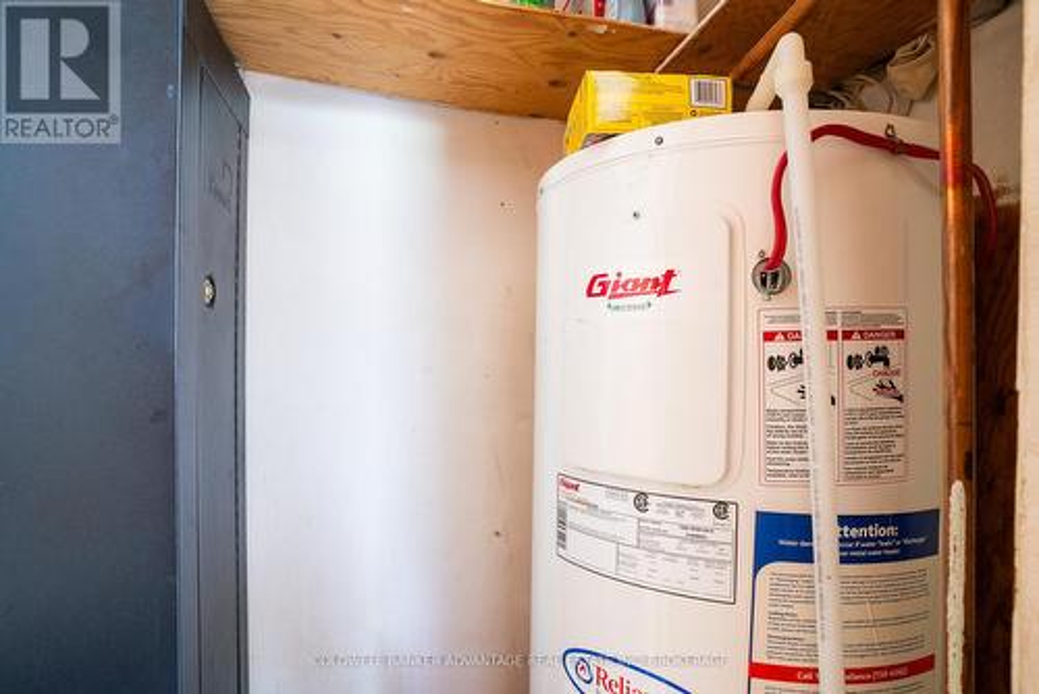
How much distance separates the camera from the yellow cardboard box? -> Approximately 77.1 centimetres.
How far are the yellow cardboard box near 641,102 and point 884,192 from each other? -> Approximately 30.7 centimetres.
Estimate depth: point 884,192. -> Approximately 66.8 centimetres.
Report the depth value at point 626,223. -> Approximately 71.6 centimetres.
